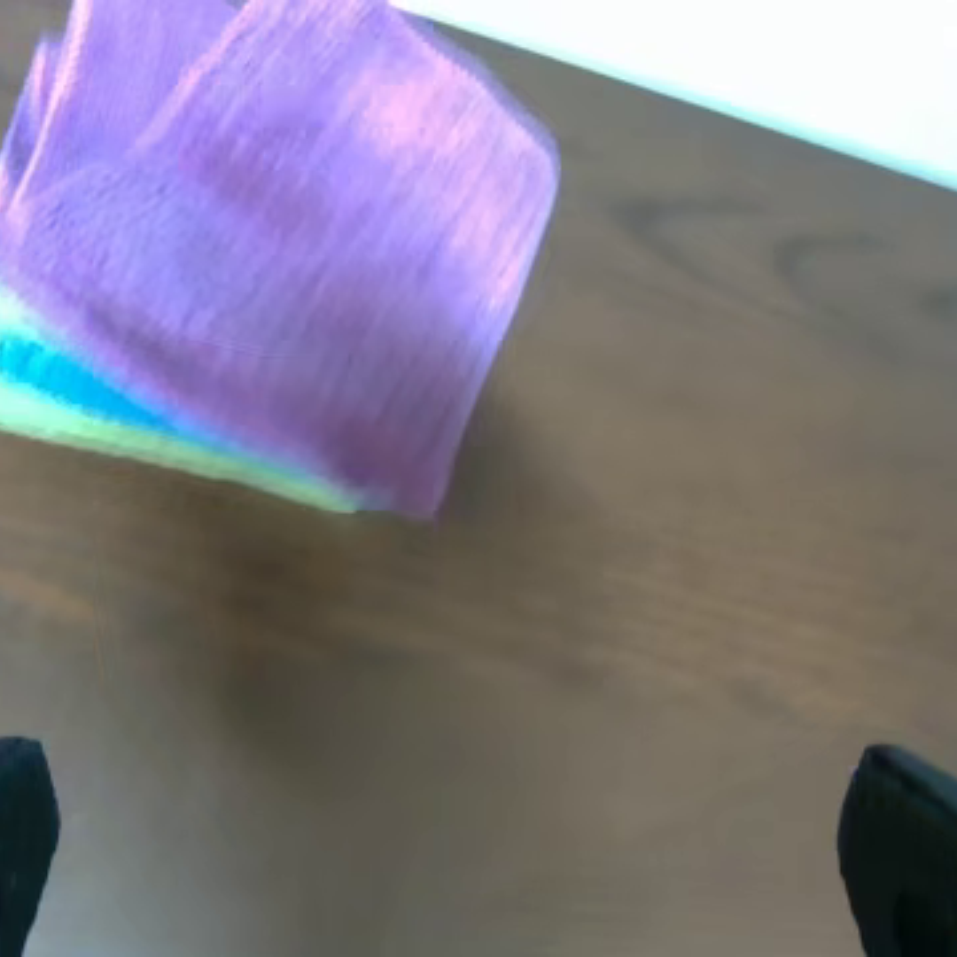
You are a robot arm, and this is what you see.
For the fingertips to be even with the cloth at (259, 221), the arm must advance 7.6 in.
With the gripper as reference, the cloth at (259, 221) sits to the left.
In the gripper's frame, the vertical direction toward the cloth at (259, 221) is up.
